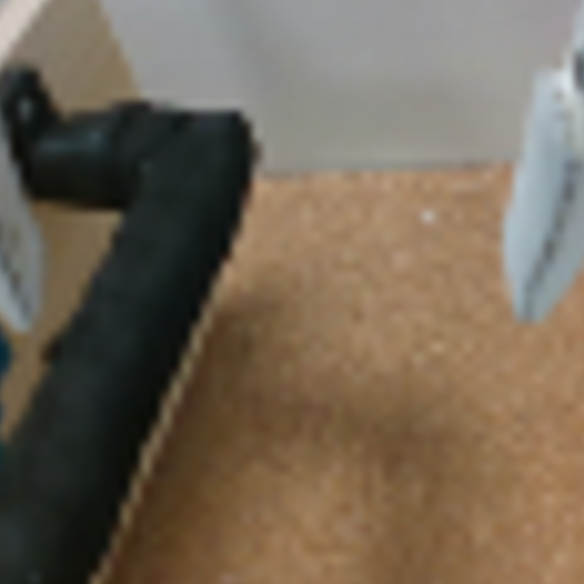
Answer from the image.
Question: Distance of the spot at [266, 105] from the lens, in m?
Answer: 0.525 m.

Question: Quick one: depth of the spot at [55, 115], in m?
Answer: 0.337 m.

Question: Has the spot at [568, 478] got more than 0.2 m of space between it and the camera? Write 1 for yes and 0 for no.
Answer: 1

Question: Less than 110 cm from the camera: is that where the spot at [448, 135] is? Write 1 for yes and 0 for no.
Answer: 1

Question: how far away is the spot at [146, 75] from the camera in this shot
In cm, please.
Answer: 53.0 cm.

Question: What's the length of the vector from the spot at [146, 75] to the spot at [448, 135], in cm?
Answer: 15.4 cm.

